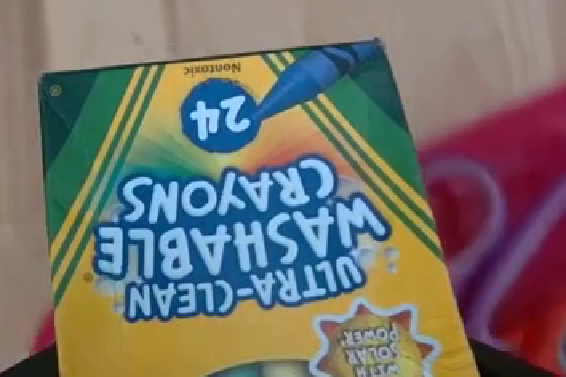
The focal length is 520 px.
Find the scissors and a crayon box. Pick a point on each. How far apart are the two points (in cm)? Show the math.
Scissors: pixel (560, 272), depth ≈ 16.9 cm
Crayon box: pixel (256, 302), depth ≈ 8.6 cm
Gap across the image ≈ 10.7 cm
Depth gap = 16.9 − 8.6 = 8.3 cm
Distance = √(gap across the image² + depth gap²) = √(10.7² + 8.3²) = 13.5 cm
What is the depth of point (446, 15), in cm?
19.3
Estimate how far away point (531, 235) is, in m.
0.167
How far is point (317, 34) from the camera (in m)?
0.191
